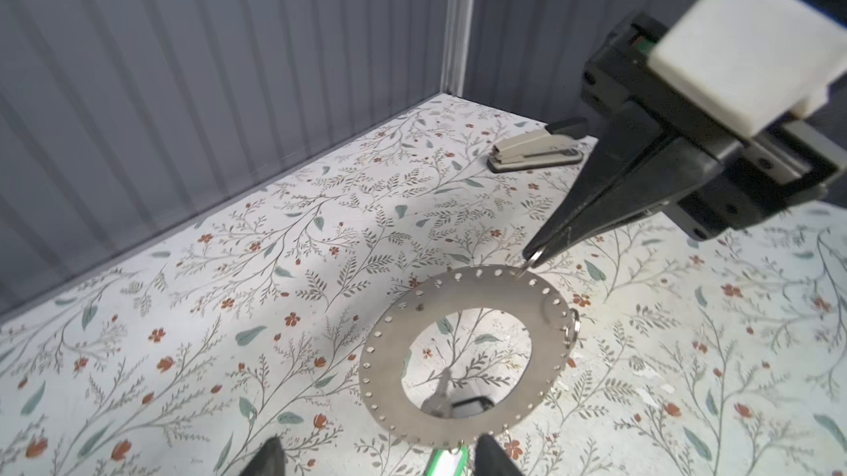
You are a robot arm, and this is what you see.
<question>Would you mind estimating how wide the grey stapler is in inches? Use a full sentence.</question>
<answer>The physical width of the grey stapler comes out to 2.2 inches.</answer>
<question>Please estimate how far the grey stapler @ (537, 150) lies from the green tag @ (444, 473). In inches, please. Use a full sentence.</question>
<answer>The direct distance between the grey stapler and the green tag works out to 18.4 inches.</answer>
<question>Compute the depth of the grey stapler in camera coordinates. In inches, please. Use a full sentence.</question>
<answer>From where the picture was taken, the grey stapler is about 20.7 inches away.</answer>
